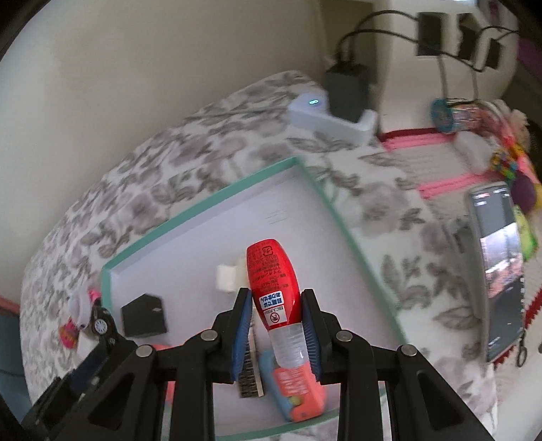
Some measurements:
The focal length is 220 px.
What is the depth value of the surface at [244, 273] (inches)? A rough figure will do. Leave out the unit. 7
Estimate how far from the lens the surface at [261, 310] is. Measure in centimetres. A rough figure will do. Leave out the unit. 11
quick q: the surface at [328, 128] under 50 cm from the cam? yes
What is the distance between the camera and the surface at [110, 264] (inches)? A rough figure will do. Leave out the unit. 9
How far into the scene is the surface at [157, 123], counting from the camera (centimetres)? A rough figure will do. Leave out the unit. 41
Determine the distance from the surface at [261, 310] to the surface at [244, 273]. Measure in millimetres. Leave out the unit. 72
